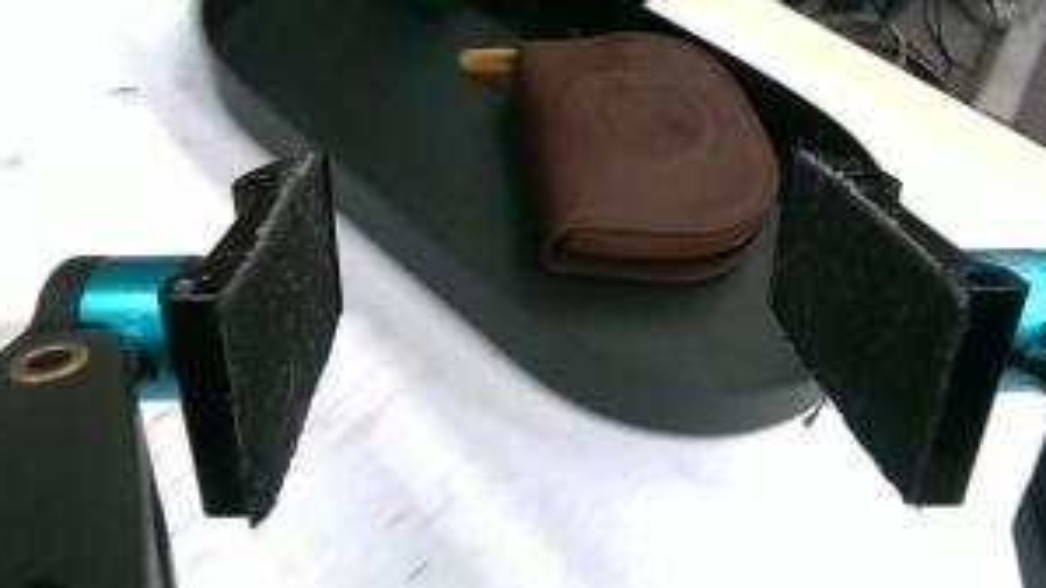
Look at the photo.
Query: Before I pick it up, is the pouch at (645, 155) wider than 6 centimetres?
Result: yes
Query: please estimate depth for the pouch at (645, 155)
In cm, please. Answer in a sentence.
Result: The pouch at (645, 155) sits 26.3 centimetres from the camera.
